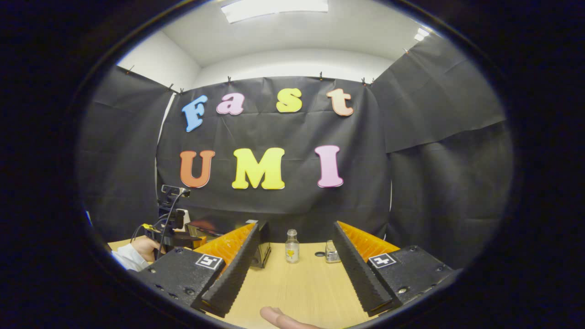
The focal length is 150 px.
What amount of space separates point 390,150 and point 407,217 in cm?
54.0

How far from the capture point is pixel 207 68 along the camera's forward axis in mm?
1397

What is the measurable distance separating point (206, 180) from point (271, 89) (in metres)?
0.93

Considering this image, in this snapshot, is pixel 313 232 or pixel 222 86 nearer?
pixel 313 232

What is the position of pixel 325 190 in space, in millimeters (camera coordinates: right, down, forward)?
(203, 169, 910)

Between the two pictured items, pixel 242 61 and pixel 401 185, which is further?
pixel 242 61

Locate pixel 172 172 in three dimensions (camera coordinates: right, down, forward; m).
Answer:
(-0.938, 0.044, 0.858)

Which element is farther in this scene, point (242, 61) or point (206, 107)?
point (242, 61)

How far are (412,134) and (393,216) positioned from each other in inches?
24.82

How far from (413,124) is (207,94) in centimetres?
158.3

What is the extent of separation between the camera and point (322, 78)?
104.9 cm

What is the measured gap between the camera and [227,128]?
0.97 metres

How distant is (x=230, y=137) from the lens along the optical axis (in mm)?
968

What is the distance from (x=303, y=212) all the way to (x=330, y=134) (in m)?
0.62

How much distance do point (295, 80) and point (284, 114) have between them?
0.41 m

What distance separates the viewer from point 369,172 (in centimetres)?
91.5

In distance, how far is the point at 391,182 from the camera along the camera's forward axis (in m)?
0.86

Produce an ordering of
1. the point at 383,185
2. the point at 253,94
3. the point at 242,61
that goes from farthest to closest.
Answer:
the point at 242,61
the point at 253,94
the point at 383,185

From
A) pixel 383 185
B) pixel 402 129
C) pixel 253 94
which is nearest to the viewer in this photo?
pixel 402 129

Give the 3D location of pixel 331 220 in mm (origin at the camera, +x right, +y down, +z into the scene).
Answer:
(250, 396, 878)

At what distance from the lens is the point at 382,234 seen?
0.84 meters

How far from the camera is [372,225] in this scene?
855mm

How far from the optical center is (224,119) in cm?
97.6
